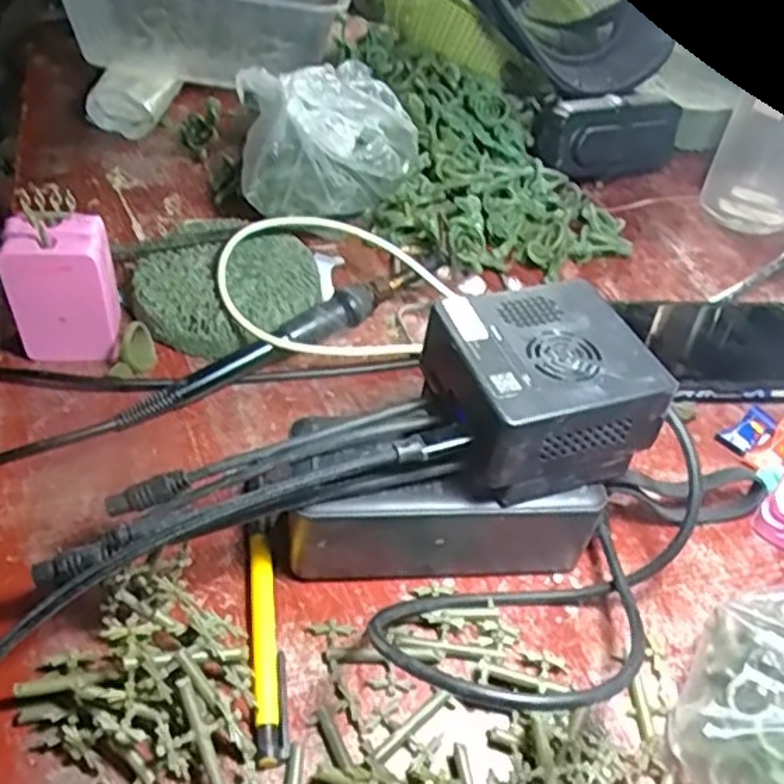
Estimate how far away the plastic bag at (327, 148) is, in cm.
48.8
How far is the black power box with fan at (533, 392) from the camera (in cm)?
32.8
